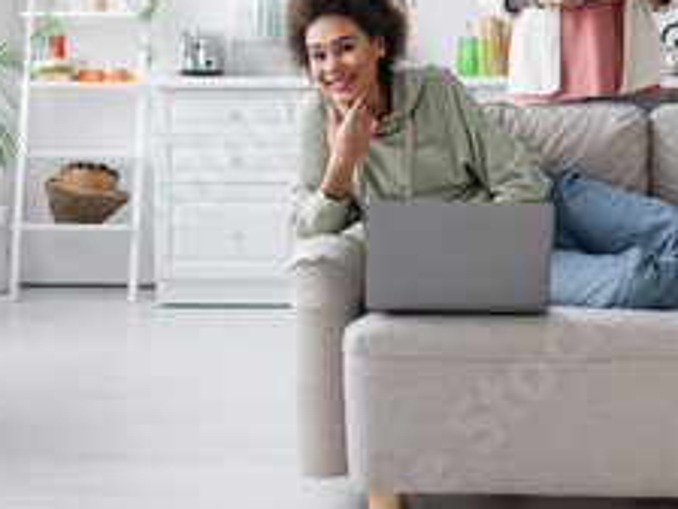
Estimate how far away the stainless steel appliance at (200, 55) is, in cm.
524.6
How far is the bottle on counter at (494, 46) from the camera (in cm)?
521.1
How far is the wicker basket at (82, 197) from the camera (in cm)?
527.0
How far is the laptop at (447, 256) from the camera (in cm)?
237.5
